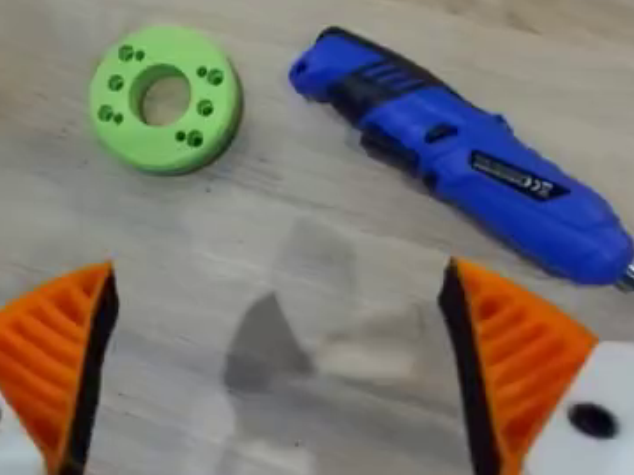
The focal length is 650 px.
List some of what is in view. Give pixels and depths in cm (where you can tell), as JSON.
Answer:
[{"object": "green ring", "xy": [165, 98]}, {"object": "blue screwdriver", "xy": [461, 161], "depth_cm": 33.9}]

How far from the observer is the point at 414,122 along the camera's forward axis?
1.131 feet

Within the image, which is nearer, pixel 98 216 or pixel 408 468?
pixel 408 468

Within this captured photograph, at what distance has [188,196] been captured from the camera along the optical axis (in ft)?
1.274

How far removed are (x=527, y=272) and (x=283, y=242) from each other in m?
0.138

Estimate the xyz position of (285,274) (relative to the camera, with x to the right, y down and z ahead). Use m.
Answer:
(-0.019, 0.022, 0.379)

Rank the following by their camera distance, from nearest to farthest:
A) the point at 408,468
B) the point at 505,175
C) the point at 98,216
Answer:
the point at 505,175, the point at 408,468, the point at 98,216

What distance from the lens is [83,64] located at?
40.3 centimetres

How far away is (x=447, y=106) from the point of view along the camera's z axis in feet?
1.134

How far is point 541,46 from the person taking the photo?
0.386 m

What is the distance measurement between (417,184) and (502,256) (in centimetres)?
6.2

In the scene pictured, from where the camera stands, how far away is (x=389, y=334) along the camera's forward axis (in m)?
0.371

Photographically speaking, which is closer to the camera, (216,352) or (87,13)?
(216,352)

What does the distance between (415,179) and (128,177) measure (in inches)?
6.85

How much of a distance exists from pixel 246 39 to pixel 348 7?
6.5 centimetres

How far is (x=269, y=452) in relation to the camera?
367 millimetres

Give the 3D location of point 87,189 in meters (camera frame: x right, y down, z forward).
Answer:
(-0.143, -0.030, 0.393)

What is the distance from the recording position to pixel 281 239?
0.382 metres
